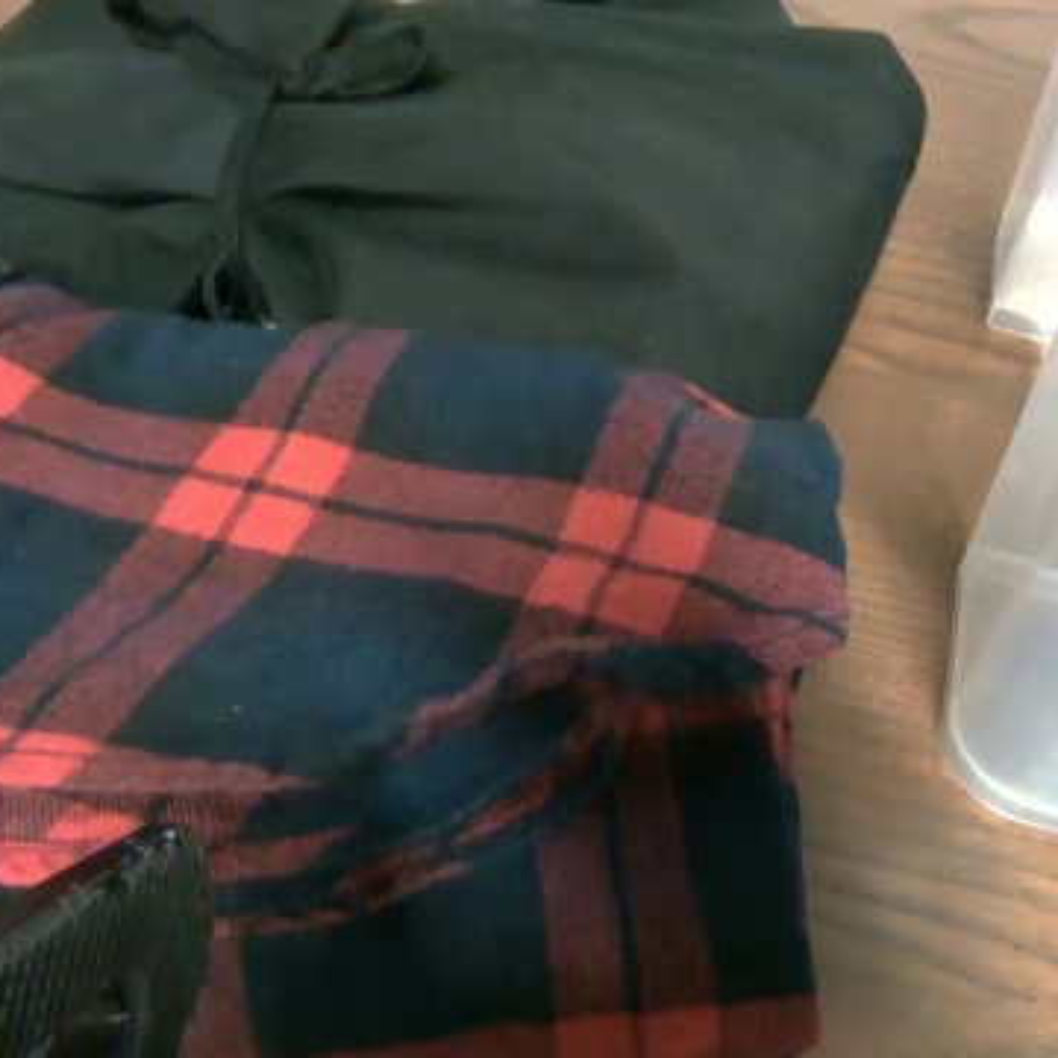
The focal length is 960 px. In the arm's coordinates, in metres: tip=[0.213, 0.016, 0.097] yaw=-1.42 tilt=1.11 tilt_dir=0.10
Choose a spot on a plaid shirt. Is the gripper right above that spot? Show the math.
Plaid shirt: at (365, 601)
Where the gripper would land: (587, 1026)
Offset right in the picture ≈ -0.046 m
Offset up in the picture ≈ 0.069 m
Picture right, in the arm's axes = (cos(yaw), sin(yaw)) = (cos(-1.42), sin(-1.42)) = (0.150, -0.989)
Picture up, in the arm's axes = (-sin(yaw), cos(yaw)) = (0.989, 0.150)
Move = offset right × picture right + offset up × picture up = -0.046 × (0.150, -0.989) + 0.069 × (0.989, 0.150) = (0.061, 0.056) m
New position = tip + move = (0.213, 0.016) + (0.061, 0.056) = (0.274, 0.072) m
Distance to move = √(0.061² + 0.056²) = 0.083 m
Lined up (within 0.02 m)? 0.083 ≥ 0.02, so no
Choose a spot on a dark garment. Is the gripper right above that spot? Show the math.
Dark garment: at (595, 174)
Where the gripper would land: (587, 1026)
Offset right in the picture ≈ -0.008 m
Offset up in the picture ≈ 0.203 m
Picture right, in the arm's axes = (cos(yaw), sin(yaw)) = (cos(-1.42), sin(-1.42)) = (0.150, -0.989)
Picture up, in the arm's axes = (-sin(yaw), cos(yaw)) = (0.989, 0.150)
Move = offset right × picture right + offset up × picture up = -0.008 × (0.150, -0.989) + 0.203 × (0.989, 0.150) = (0.200, 0.038) m
New position = tip + move = (0.213, 0.016) + (0.200, 0.038) = (0.413, 0.054) m
Distance to move = √(0.200² + 0.038²) = 0.204 m
Lined up (within 0.02 m)? 0.204 ≥ 0.02, so no
